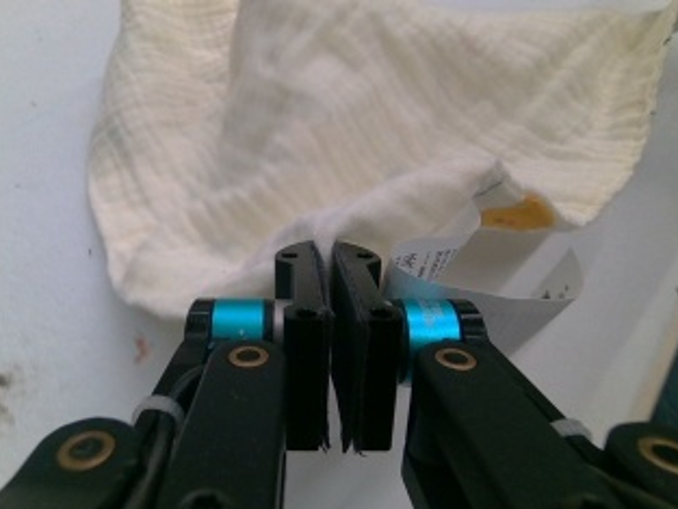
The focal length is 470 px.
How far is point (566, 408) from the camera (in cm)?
17.0
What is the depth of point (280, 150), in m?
0.189
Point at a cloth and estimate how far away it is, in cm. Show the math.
Pixel: (319, 122)
Edges: (92, 159), (637, 159)
Apparent size = 637 - 92 = 545 px
True size ≈ 23.8 cm
Depth = focal length * true size / apparent size = 470 * 23.8 / 545 = 20.5 cm
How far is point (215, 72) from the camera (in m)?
0.249
